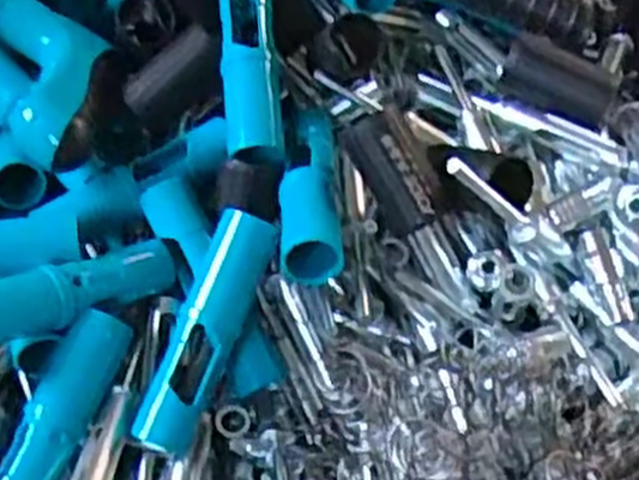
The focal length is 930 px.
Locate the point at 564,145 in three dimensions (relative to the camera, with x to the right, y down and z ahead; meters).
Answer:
(0.136, -0.052, 0.521)

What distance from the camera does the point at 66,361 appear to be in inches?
17.48

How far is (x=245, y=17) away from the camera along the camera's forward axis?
0.529 m

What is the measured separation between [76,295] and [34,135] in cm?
8.9

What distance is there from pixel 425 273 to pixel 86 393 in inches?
7.27

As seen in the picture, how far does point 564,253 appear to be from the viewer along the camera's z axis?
1.588 feet

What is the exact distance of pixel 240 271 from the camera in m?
0.455

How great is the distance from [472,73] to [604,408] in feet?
0.722

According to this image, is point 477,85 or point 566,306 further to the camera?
point 477,85

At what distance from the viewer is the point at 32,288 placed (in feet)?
1.442

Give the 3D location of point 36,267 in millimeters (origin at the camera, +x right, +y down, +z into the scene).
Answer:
(-136, 13, 447)

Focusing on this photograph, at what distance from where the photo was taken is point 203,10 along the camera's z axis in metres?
0.561

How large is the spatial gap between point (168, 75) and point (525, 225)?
210 millimetres

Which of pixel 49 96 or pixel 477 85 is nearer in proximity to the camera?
pixel 49 96

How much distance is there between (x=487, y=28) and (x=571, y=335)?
7.55 inches

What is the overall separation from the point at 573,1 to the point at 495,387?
232 millimetres

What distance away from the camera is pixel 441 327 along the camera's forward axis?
48.5cm

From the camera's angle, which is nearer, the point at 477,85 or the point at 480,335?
the point at 480,335

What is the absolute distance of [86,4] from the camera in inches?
24.41

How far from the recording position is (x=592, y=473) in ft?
1.432

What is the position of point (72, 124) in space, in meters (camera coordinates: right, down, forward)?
(-0.124, -0.058, 0.471)
